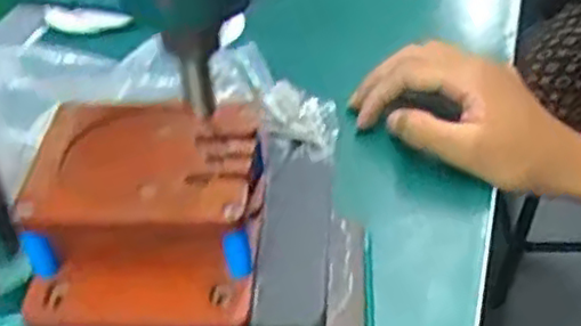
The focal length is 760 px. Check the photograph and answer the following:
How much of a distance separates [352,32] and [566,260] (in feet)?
2.432

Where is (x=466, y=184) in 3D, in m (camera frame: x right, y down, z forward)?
(0.104, 0.012, 0.442)

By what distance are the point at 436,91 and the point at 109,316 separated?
0.234 meters

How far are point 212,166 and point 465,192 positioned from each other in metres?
0.191

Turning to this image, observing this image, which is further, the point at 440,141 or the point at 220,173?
the point at 440,141

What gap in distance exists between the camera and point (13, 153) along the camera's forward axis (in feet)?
1.578

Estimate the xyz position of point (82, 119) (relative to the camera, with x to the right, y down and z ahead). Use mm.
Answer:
(-85, -18, 318)

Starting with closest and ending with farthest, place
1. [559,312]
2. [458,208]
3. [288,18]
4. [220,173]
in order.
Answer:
[220,173] → [458,208] → [288,18] → [559,312]

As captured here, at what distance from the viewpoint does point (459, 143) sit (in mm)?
424

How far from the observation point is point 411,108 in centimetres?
43.7

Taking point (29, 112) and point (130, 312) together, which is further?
point (29, 112)

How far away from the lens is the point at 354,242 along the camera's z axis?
38.0 centimetres

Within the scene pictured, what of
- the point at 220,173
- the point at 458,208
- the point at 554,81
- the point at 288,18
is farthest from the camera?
the point at 554,81

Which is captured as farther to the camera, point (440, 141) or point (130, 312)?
point (440, 141)

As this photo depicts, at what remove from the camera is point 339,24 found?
2.118 feet

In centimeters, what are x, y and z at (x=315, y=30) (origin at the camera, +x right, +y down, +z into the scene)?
(2.1, -11.1, 63.1)

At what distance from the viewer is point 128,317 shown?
11.94 inches

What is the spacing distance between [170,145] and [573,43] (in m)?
0.691

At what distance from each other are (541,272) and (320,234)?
962 mm

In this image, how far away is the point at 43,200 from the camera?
0.283m

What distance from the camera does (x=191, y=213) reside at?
0.278 meters

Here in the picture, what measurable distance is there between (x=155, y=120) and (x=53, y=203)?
6.1cm

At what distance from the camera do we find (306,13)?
611 mm
